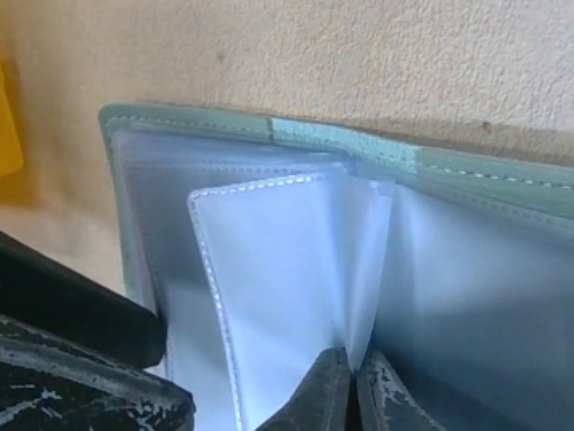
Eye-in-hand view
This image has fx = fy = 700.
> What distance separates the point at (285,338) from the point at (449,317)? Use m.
0.043 meters
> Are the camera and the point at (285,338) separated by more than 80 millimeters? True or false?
true
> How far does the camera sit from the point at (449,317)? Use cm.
12.8 centimeters
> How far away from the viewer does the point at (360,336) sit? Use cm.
14.0 centimeters
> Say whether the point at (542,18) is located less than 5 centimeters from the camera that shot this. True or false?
false
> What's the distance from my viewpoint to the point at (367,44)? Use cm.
13.3 centimeters
